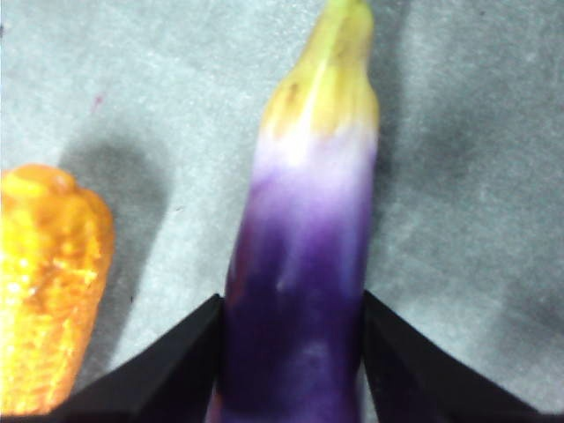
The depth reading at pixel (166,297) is 144 mm.
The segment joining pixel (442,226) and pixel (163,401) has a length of 93 mm.
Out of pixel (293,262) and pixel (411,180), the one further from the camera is pixel (411,180).
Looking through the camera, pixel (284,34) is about 124 mm away.
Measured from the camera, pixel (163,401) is 77 mm away.
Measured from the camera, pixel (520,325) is 126 mm away.
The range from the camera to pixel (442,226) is 125 mm.
